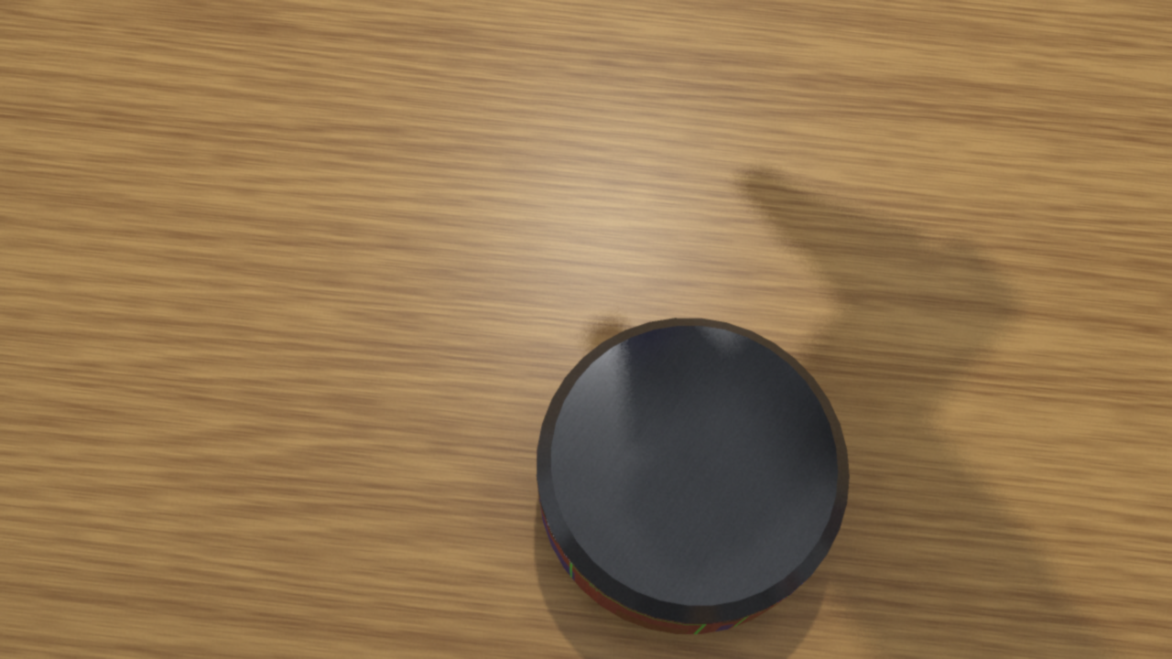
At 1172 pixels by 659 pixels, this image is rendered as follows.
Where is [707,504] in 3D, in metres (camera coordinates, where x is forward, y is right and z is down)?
(0.290, 0.032, 0.046)

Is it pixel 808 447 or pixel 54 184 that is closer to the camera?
pixel 808 447

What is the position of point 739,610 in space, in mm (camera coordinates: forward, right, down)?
(283, 39, 72)

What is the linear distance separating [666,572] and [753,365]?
0.204 ft

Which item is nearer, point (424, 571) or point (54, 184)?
point (424, 571)

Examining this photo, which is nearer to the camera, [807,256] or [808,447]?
[808,447]

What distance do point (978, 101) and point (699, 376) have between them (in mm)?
157

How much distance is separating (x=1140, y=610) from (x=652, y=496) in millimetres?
149

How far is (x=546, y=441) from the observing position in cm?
29.8

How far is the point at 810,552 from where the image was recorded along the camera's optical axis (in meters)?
0.286

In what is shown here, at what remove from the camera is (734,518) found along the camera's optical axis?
28.9 centimetres

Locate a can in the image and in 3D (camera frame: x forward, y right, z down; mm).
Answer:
[690,475], at (293, 28, 39)

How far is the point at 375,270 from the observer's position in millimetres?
352

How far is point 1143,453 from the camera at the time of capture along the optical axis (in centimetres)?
33.3

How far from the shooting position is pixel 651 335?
0.307 meters

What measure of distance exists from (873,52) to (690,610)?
0.211m

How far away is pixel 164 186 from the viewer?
0.362 m

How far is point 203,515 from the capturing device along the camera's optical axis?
323mm
